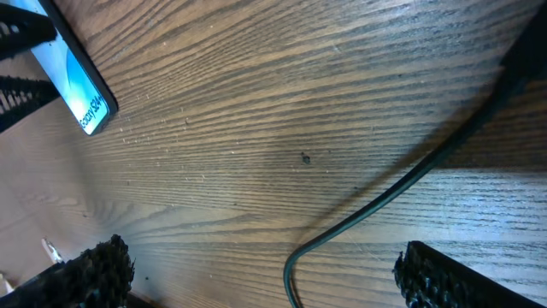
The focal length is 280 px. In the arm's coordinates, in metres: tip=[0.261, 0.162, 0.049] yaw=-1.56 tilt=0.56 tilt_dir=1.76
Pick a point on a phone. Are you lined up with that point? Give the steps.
Phone: pixel (61, 56)
Spot straight below the gripper: (333, 171)
Gap right in the image: about -0.236 m
Gap up in the image: about 0.034 m
Image right, in the arm's axes = (cos(yaw), sin(yaw)) = (cos(-1.56), sin(-1.56)) = (0.011, -1.000)
Image up, in the arm's axes = (-sin(yaw), cos(yaw)) = (1.000, 0.011)
Move = gap right * image right + gap up * image up = -0.236 * (0.011, -1.000) + 0.034 * (1.000, 0.011) = (0.031, 0.236) m
Goal = tip + move = (0.261, 0.162) + (0.031, 0.236) = (0.292, 0.398) m
Length of the move = sqrt(0.031^2 + 0.236^2) = 0.238 m
Lined up (within 0.02 m)? 0.238 >= 0.02, so no
